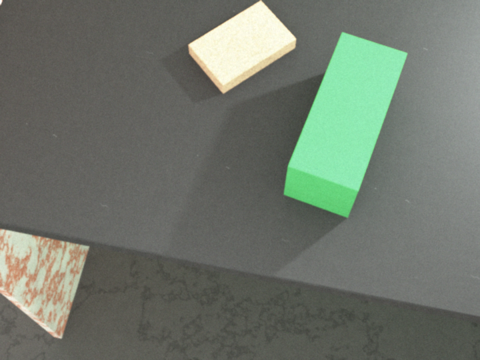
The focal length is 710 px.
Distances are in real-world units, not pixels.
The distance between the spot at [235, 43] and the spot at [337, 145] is 0.26 metres.
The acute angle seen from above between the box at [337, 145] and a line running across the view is 68°.
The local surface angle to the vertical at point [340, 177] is 90°.
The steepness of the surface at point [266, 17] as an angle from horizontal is 0°.
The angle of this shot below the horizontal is 67°.
